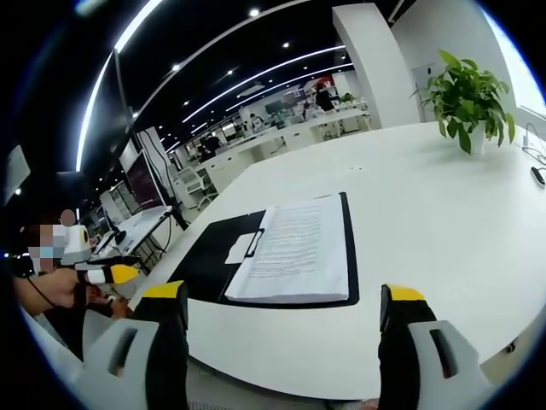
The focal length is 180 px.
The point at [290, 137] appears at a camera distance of 239 centimetres.
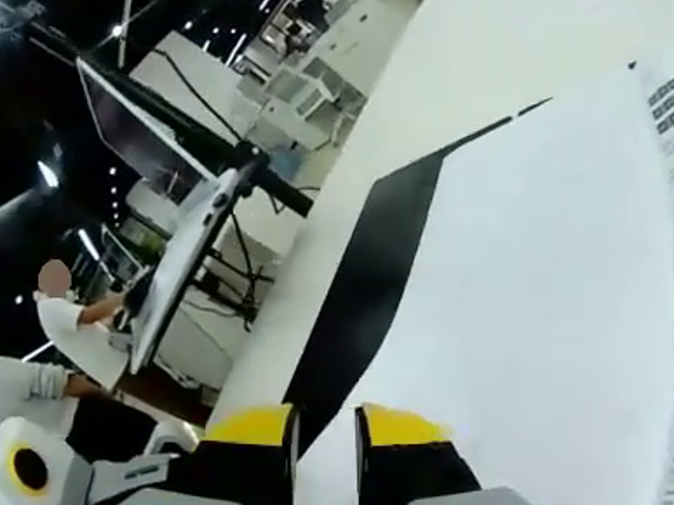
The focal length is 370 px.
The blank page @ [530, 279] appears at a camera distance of 17 centimetres.
